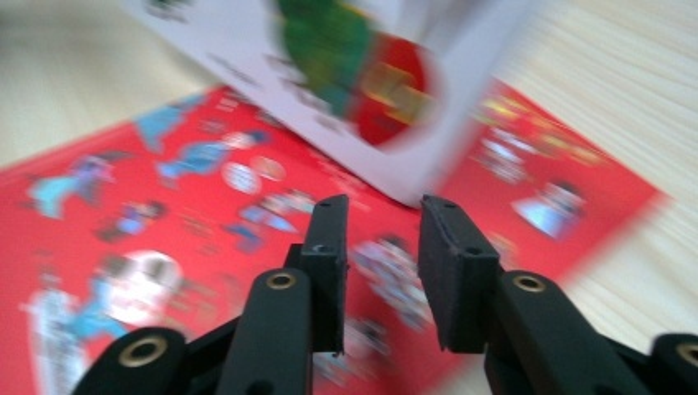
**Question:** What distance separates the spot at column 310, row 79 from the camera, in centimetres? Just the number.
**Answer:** 14.0

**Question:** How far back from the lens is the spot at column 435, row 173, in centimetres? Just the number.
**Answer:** 13.1

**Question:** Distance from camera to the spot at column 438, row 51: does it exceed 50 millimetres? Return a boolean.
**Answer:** True

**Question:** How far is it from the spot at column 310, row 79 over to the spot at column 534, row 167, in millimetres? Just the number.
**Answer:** 105

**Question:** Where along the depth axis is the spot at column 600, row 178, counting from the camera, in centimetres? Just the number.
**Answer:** 15.6

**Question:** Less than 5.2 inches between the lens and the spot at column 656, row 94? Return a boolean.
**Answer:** False

